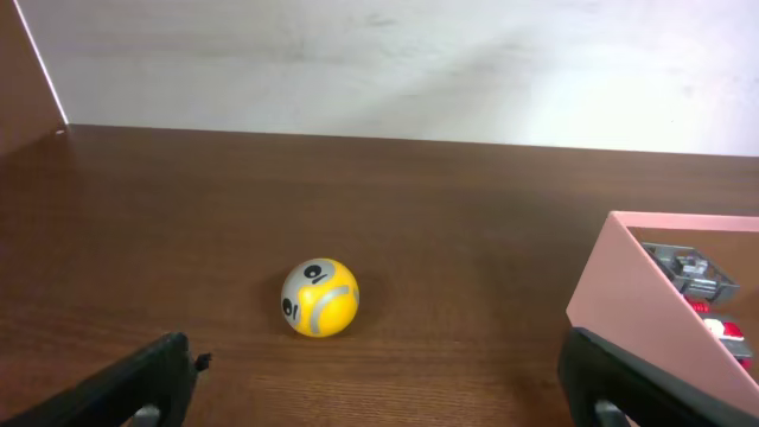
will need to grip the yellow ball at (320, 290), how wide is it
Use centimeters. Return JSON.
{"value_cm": 5.7}
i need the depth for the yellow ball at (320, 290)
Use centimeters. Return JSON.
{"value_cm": 27.4}
